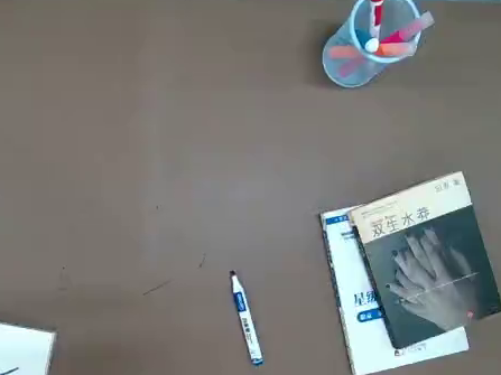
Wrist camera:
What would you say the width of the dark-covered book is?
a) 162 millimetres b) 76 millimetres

a)

